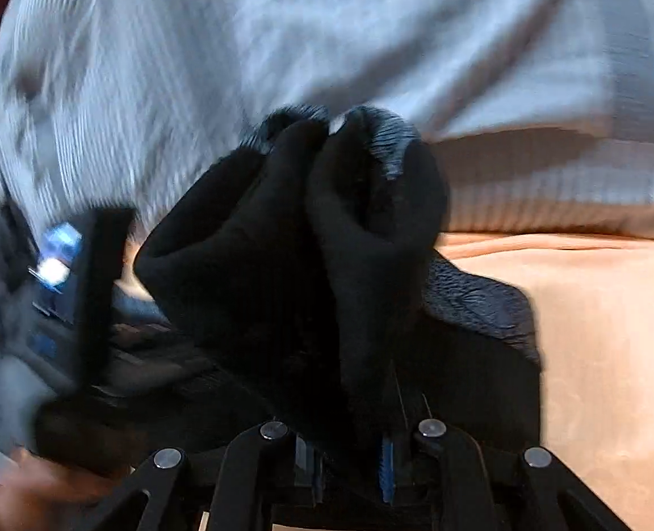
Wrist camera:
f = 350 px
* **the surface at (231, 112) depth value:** 26.6 cm
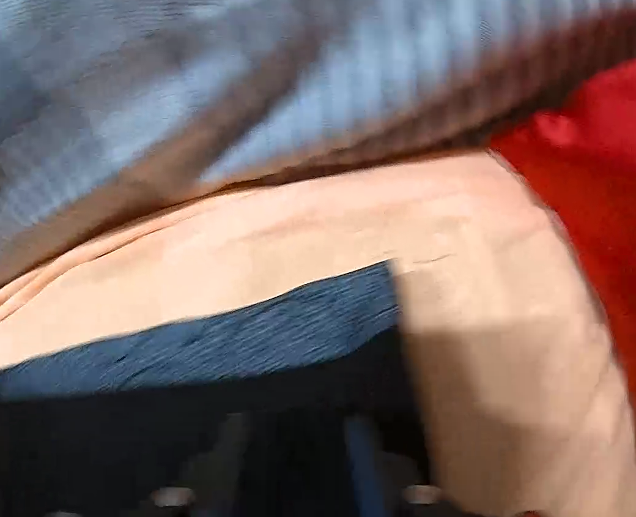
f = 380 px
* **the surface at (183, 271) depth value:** 21.3 cm
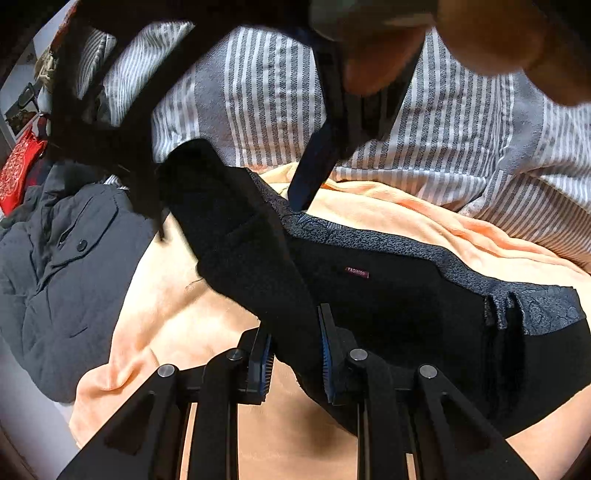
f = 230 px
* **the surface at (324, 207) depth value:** 26.5 cm
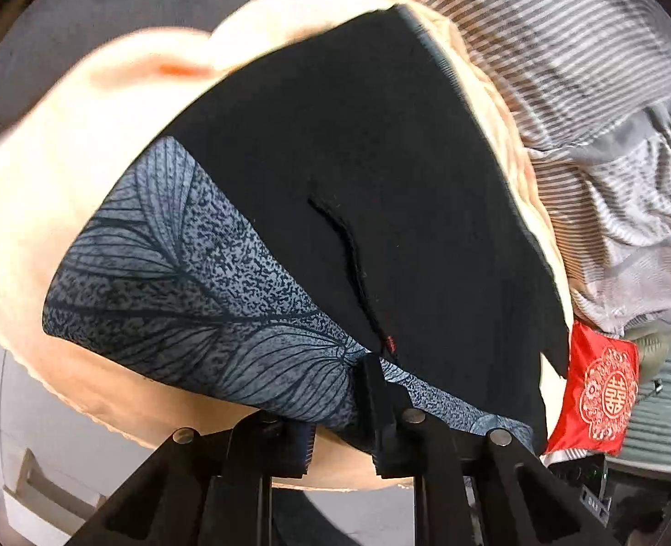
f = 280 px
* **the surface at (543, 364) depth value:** 39.0 cm
